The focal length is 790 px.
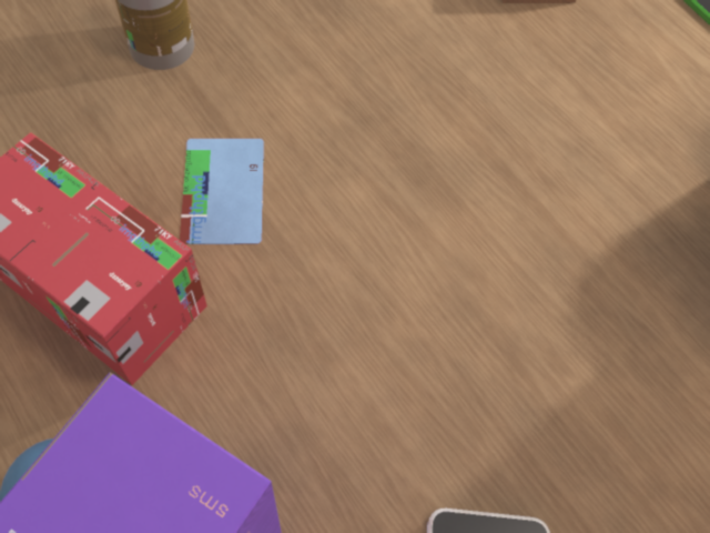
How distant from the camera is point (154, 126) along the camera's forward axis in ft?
1.864

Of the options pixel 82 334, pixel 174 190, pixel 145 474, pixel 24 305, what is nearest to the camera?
pixel 145 474

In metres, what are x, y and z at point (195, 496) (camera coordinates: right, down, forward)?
(-0.051, 0.074, 0.253)

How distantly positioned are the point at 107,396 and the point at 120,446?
1.8 centimetres

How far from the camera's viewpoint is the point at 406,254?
52.9 centimetres

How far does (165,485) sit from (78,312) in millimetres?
188

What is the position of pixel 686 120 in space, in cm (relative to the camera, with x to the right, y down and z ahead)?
(24.9, -11.0, 59.4)

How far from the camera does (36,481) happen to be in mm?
253

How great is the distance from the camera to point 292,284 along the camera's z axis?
20.24 inches

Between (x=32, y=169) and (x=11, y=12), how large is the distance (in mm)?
224

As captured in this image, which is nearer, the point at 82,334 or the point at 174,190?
the point at 82,334

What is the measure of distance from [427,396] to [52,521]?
0.273 metres

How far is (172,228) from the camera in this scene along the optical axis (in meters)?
0.529

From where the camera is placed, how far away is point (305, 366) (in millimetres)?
488

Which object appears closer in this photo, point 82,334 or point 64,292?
point 64,292

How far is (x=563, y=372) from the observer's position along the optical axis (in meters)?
0.495

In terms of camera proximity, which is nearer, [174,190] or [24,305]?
[24,305]

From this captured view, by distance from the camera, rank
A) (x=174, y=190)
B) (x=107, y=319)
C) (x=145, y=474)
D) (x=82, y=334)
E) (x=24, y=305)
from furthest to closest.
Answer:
(x=174, y=190)
(x=24, y=305)
(x=82, y=334)
(x=107, y=319)
(x=145, y=474)

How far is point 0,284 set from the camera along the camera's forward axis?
1.654 ft

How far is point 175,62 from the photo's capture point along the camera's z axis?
23.26 inches

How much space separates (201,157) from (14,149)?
0.131 meters

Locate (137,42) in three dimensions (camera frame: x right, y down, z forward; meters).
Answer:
(-0.157, -0.161, 0.571)

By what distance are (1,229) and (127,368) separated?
103 millimetres
